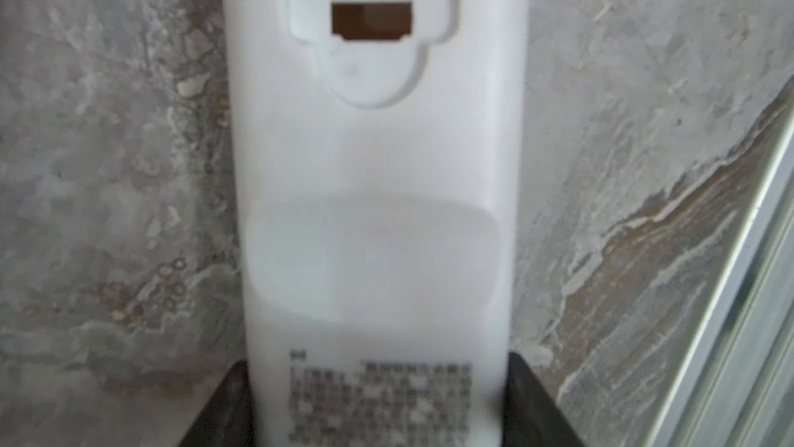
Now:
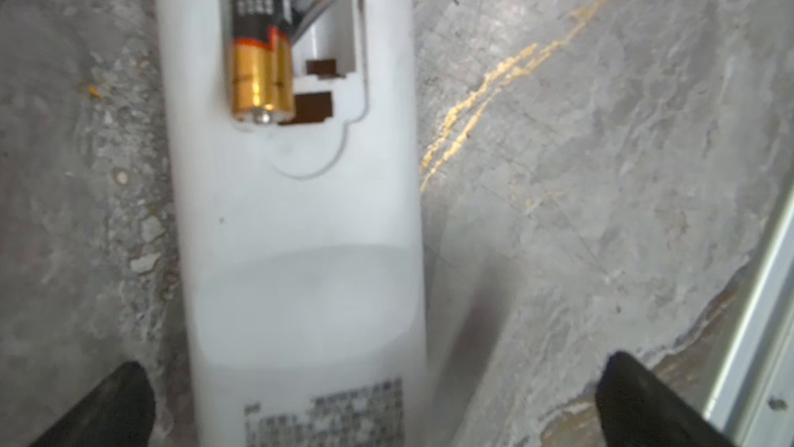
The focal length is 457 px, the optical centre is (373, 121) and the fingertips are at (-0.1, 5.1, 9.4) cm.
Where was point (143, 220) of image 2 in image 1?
[186, 34]
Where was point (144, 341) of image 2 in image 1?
[202, 174]
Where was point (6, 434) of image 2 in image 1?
[62, 283]
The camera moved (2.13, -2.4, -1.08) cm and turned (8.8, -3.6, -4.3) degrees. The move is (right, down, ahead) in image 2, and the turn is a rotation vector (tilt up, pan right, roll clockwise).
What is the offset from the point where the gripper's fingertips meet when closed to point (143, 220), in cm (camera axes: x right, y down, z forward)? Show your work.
Match in image 1: (186, 34)
Lens distortion: small, but non-square pixels can throw off triangulation
Depth by eye: about 9.8 cm
Right of the camera = (x - centre x) * depth / focal length = (143 - 373) * 9.8 / 457 = -4.9 cm
Down from the camera = (y - centre y) * depth / focal length = (220 - 121) * 9.8 / 457 = 2.1 cm
Offset = (right, down, depth) - fingertips = (-4.9, 2.1, 9.8) - (-0.1, 5.1, 9.4) = (-4.8, -3.0, 0.4) cm
Would closing now pinch that exact spot? no
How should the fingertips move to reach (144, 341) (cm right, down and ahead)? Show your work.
Match in image 1: (202, 174)
Lens distortion: small, but non-square pixels can throw off triangulation
Depth by eye: about 10.1 cm
Right of the camera: about -5.0 cm
Down from the camera: about 4.5 cm
Offset = (right, down, depth) - fingertips = (-5.0, 4.5, 10.1) - (-0.1, 5.1, 9.4) = (-4.9, -0.6, 0.7) cm
Would closing now pinch that exact spot? maybe
